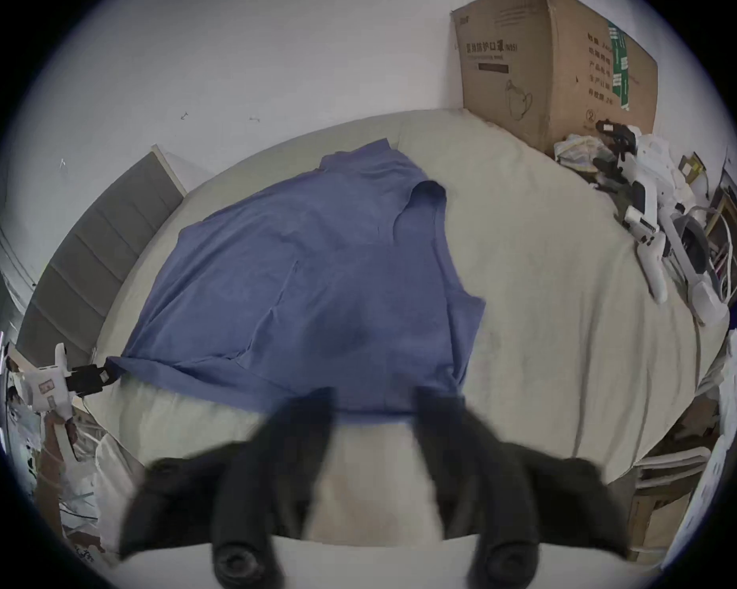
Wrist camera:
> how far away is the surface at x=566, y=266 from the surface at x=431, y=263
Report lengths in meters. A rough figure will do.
~0.17 meters.
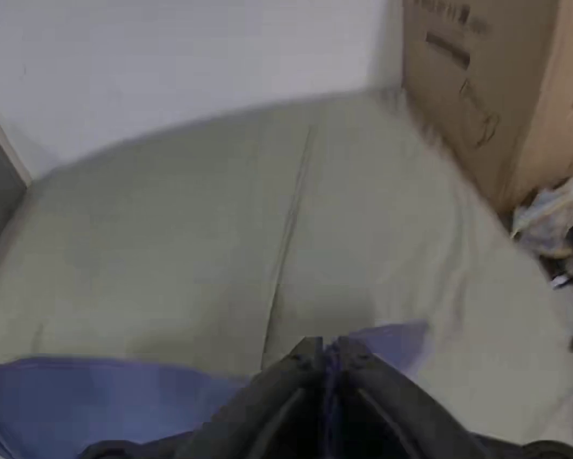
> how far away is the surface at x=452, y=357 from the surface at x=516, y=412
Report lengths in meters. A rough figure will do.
~0.12 meters.
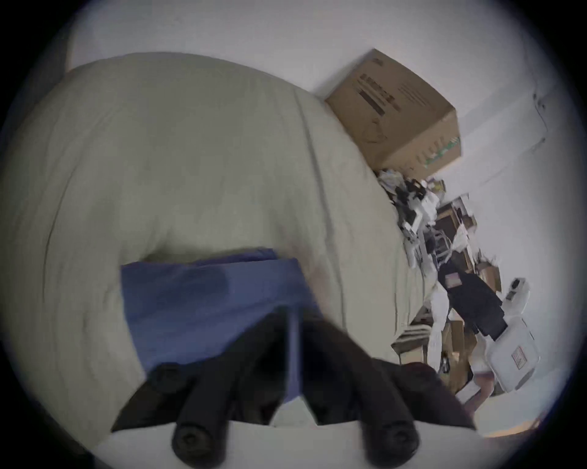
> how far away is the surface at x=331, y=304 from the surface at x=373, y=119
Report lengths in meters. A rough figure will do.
~0.82 meters.
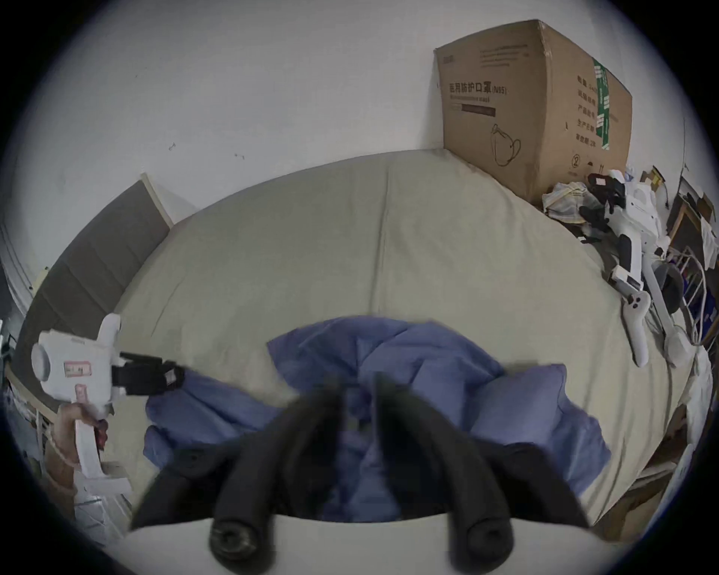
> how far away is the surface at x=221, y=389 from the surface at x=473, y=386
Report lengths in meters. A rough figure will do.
~0.29 meters.
